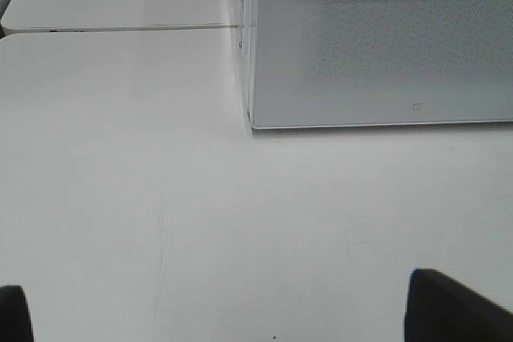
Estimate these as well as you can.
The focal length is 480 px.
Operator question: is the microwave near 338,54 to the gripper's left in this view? no
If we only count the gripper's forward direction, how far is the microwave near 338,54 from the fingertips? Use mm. approximately 379 mm
